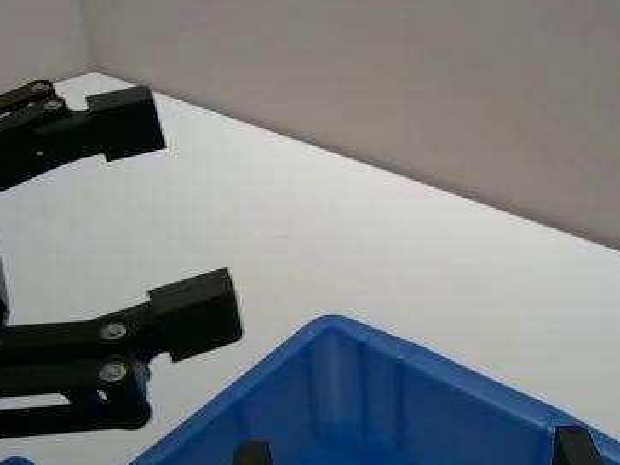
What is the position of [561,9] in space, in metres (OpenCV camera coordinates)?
(0.173, -0.154, 0.456)

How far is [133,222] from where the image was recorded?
1.880ft

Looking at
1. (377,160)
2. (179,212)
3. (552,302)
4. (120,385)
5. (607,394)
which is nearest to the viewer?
(120,385)

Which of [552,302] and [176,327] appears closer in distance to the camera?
[176,327]

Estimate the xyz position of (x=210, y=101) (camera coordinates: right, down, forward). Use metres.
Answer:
(-0.106, -0.141, 0.758)

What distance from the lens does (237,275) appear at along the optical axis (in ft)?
1.650

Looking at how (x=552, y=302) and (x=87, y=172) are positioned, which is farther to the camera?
(x=87, y=172)

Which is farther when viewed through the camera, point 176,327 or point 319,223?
point 319,223

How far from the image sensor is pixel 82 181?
2.088 ft

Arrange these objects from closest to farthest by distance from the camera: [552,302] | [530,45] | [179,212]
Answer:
[552,302] → [530,45] → [179,212]

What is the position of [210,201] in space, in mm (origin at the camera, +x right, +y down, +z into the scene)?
(-84, -25, 592)

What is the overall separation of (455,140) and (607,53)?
0.149m

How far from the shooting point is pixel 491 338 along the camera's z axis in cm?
42.5

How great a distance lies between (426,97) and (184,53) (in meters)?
0.305

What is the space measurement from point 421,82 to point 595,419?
31.4 cm

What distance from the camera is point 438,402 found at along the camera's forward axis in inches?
12.12

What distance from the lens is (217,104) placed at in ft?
2.467

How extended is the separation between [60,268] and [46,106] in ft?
1.142

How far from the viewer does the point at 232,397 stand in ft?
0.976

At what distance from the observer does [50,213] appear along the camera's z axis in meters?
0.591

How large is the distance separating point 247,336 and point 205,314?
29.5cm

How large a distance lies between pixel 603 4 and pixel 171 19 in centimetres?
46.3

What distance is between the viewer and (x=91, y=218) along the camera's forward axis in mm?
582
